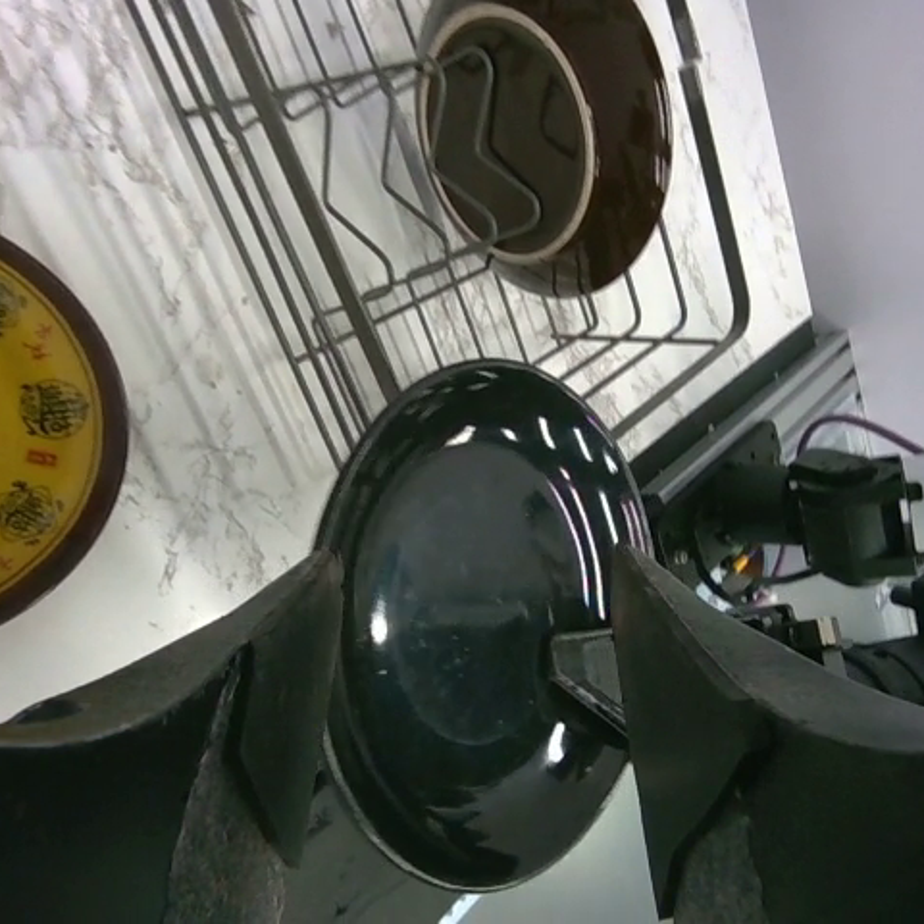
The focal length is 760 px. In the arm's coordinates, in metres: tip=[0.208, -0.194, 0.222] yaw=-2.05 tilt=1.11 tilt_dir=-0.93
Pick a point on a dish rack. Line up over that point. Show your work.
Dish rack: at (289, 95)
Where the gripper would land: (135, 534)
Offset right in the picture: about 0.063 m
Offset up in the picture: about 0.208 m
Picture right, in the arm's axes = (cos(yaw), sin(yaw)) = (cos(-2.05), sin(-2.05)) = (-0.461, -0.887)
Picture up, in the arm's axes = (-sin(yaw), cos(yaw)) = (0.887, -0.461)
Move = offset right * picture right + offset up * picture up = 0.063 * (-0.461, -0.887) + 0.208 * (0.887, -0.461) = (0.155, -0.152) m
Goal = tip + move = (0.208, -0.194) + (0.155, -0.152) = (0.363, -0.346) m
Distance to move = sqrt(0.155^2 + (-0.152)^2) = 0.217 m
Lined up to begin with (within 0.02 m)? 0.217 >= 0.02, so no
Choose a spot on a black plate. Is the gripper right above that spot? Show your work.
Black plate: at (482, 505)
Where the gripper would land: (135, 534)
Offset right in the picture: about 0.054 m
Offset up in the picture: about 0.011 m
Picture right, in the arm's axes = (cos(yaw), sin(yaw)) = (cos(-2.05), sin(-2.05)) = (-0.461, -0.887)
Picture up, in the arm's axes = (-sin(yaw), cos(yaw)) = (0.887, -0.461)
Move = offset right * picture right + offset up * picture up = 0.054 * (-0.461, -0.887) + 0.011 * (0.887, -0.461) = (-0.015, -0.053) m
Goal = tip + move = (0.208, -0.194) + (-0.015, -0.053) = (0.193, -0.247) m
Distance to move = sqrt((-0.015)^2 + (-0.053)^2) = 0.055 m
Lined up (within 0.02 m)? 0.055 >= 0.02, so no
